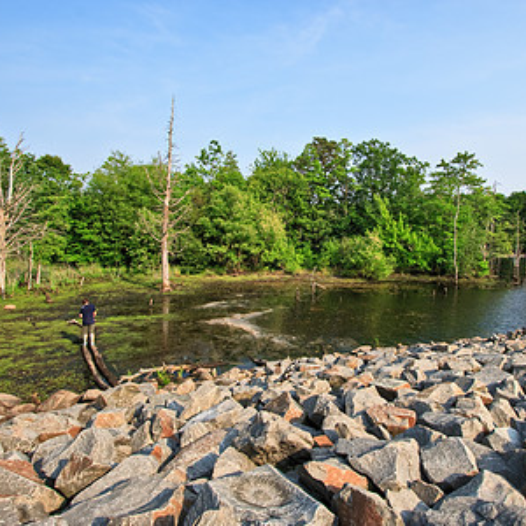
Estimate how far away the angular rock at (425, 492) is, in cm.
345.5
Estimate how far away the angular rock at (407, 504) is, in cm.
328.0
